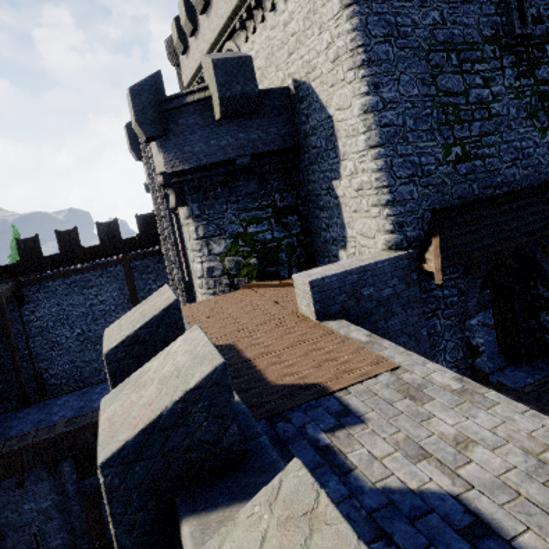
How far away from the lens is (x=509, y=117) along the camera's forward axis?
40.3ft

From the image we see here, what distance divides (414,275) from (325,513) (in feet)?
33.2

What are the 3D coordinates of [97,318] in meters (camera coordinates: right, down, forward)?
(-9.16, 2.13, 23.41)

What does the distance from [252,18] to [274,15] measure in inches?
75.2

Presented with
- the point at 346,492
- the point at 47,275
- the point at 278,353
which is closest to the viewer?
the point at 346,492

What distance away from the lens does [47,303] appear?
884 inches

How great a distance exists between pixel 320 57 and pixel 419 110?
3.27m

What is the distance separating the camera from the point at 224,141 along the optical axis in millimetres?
14284

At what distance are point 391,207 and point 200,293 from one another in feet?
28.0

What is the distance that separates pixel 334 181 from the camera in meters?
13.4

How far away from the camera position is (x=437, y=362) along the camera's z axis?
1243cm

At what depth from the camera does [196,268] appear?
17.0 m

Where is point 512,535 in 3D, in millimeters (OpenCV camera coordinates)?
(2135, 2297, 4462)

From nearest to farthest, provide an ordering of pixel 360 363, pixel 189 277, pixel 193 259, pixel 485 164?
pixel 360 363 < pixel 485 164 < pixel 193 259 < pixel 189 277

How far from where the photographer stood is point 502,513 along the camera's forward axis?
185 inches

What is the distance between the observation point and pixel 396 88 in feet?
35.8

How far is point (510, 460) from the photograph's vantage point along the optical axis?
17.5 feet

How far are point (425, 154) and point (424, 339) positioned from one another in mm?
4832

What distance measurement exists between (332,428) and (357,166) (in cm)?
754

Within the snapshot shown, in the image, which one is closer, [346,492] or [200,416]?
[200,416]

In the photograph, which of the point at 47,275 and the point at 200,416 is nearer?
the point at 200,416

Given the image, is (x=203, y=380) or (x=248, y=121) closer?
(x=203, y=380)

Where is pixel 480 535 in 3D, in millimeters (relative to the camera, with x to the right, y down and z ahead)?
(1883, 2342, 4542)
